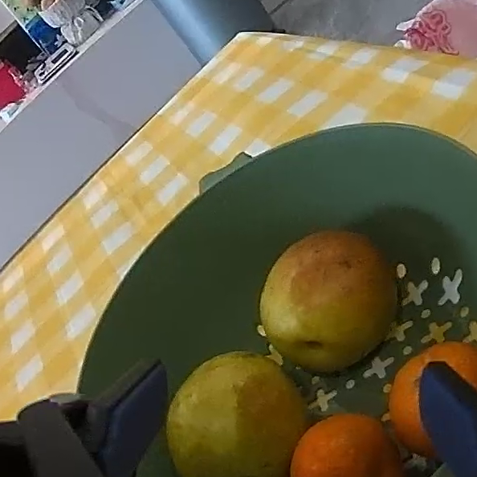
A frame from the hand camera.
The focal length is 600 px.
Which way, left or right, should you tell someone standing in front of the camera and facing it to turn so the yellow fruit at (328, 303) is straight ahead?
left
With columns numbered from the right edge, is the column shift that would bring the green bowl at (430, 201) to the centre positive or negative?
positive
